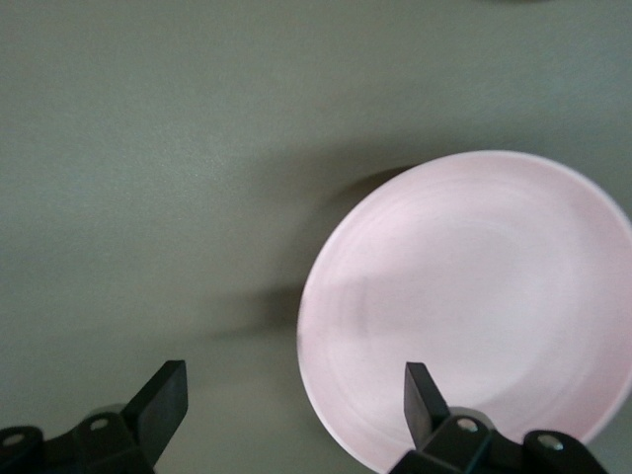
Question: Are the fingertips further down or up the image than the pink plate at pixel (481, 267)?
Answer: down

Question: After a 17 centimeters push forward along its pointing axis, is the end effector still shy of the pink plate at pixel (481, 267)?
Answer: no

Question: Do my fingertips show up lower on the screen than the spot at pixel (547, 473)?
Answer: no

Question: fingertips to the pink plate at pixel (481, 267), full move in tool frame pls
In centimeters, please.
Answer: 10.8 centimeters to the right / 4.1 centimeters up / 7.0 centimeters forward

